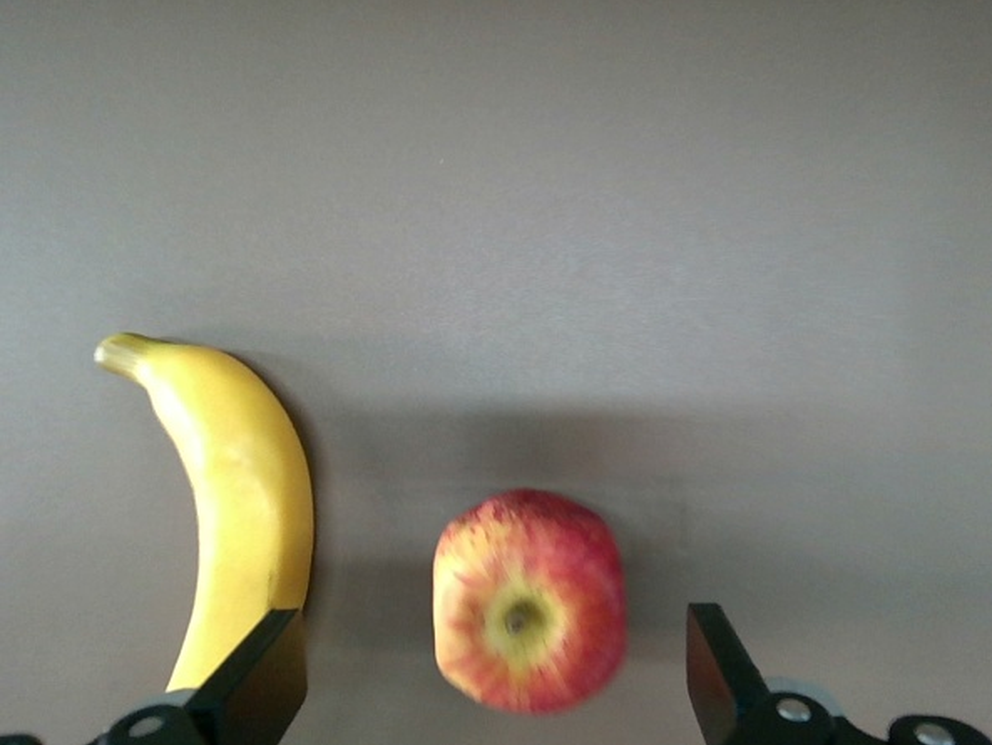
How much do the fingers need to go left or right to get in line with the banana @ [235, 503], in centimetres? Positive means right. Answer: -10.1
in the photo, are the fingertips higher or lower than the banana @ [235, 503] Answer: lower
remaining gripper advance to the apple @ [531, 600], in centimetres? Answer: 4.2
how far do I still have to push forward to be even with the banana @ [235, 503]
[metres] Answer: 0.071
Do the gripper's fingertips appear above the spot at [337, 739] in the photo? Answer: yes
